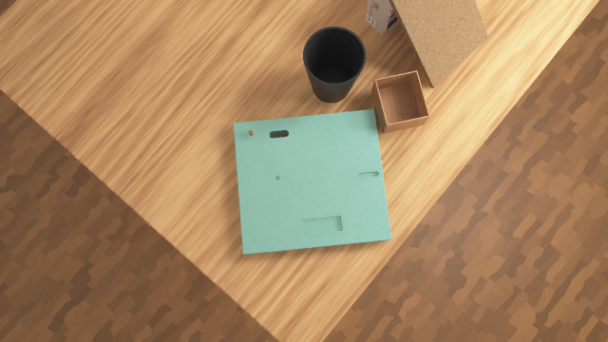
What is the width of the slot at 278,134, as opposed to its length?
roughly 1.0 cm
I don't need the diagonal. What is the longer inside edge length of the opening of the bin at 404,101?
roughly 6.7 cm
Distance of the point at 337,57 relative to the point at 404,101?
roughly 12.0 cm
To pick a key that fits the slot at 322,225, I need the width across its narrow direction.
roughly 2.1 cm
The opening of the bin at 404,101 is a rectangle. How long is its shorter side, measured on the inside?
roughly 5.9 cm
